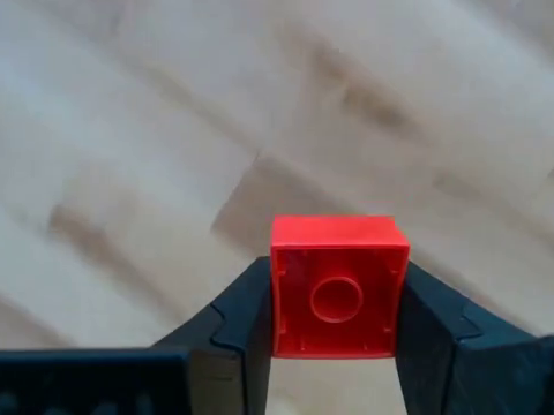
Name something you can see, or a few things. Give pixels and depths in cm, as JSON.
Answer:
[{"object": "red block", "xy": [336, 286], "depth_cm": 8.6}]

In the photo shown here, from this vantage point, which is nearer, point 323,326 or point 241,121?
point 323,326

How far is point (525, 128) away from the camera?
0.144 meters

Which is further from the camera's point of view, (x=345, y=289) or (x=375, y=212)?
(x=375, y=212)

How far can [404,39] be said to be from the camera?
14.5 cm

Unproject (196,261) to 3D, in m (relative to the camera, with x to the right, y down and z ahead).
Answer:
(-0.036, 0.024, 0.170)

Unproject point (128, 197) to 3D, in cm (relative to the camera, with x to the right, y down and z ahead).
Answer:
(-6.6, -0.4, 16.9)

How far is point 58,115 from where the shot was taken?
0.548 ft

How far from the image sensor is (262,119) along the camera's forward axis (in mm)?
156

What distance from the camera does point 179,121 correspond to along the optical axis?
0.161 metres

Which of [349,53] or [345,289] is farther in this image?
[349,53]

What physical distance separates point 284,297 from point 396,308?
0.026m

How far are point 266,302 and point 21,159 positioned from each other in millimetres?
151

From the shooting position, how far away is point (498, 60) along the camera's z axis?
0.142 m

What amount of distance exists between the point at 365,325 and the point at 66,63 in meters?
0.161

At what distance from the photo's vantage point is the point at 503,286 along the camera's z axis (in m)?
0.155

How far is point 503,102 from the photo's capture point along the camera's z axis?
0.144m
